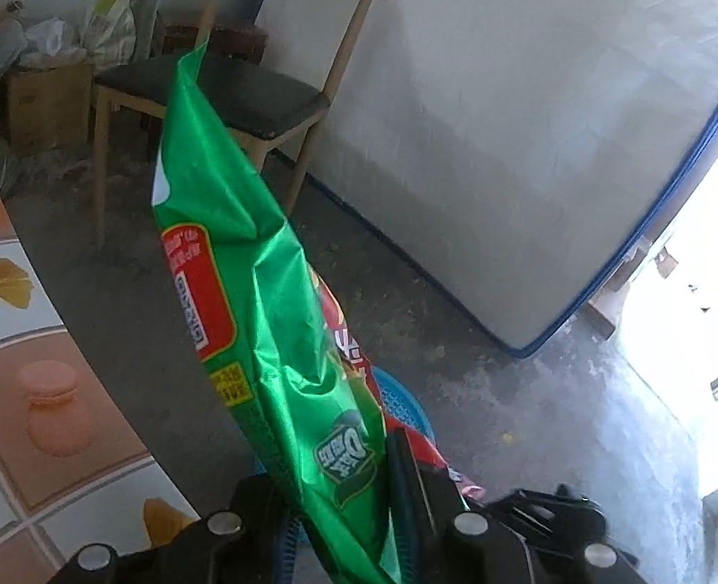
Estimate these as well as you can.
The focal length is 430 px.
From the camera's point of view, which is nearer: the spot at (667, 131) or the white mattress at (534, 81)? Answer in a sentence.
Comparing the spot at (667, 131) with the white mattress at (534, 81), the nearer to the camera is the spot at (667, 131).
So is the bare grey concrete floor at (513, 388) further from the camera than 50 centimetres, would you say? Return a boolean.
true
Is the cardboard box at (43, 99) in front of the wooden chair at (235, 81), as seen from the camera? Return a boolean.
false
